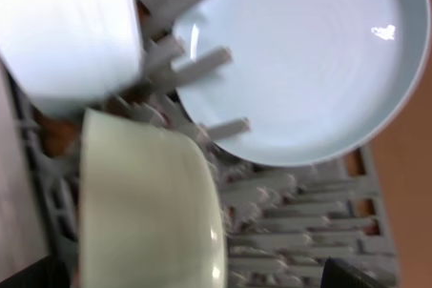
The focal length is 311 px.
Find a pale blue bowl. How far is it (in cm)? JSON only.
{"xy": [310, 69], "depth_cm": 24.7}
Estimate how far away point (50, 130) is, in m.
0.20
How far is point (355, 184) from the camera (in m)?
0.48
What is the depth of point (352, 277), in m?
0.08
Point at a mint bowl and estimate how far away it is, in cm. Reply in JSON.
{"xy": [147, 226], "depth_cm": 10.2}
